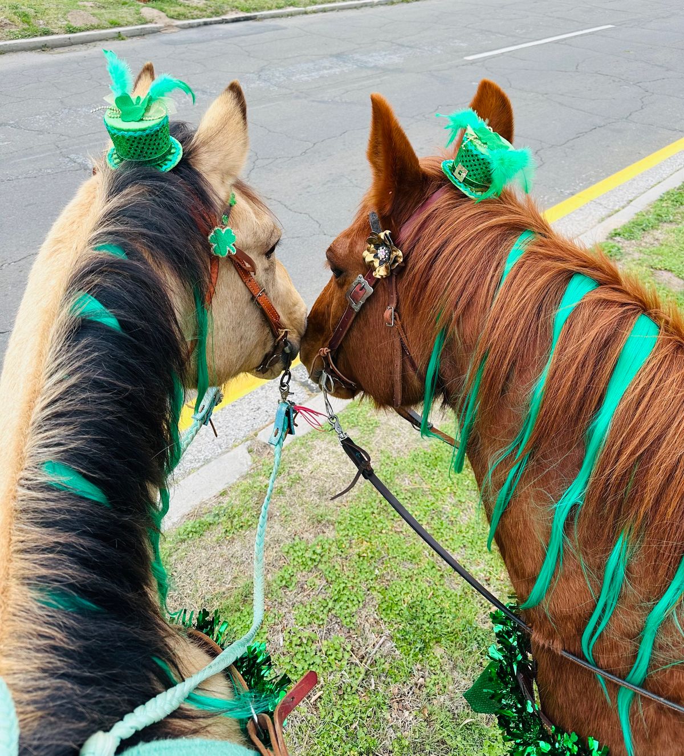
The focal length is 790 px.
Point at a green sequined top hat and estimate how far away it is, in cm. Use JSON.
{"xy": [141, 120], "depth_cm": 113.8}
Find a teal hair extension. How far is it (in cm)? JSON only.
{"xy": [594, 447], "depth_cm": 97.3}
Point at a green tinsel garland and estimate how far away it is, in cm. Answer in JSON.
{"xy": [245, 663], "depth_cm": 117.0}
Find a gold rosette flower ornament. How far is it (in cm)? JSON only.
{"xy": [382, 254], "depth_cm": 114.9}
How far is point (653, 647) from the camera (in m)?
0.98
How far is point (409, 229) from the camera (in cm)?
115.1
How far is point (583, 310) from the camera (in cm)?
100.8
